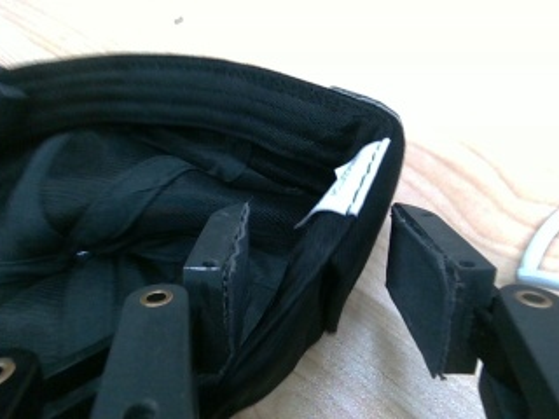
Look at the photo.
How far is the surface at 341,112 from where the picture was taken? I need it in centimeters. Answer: Depth: 12.7 cm.
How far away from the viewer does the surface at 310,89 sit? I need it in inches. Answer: 5.3 in.
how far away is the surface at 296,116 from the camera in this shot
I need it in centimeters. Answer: 14.0 cm, roughly.
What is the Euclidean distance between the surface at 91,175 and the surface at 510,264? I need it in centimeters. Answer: It's about 17.4 cm.
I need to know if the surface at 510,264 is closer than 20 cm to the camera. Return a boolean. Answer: true
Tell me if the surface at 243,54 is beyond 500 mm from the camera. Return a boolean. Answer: false
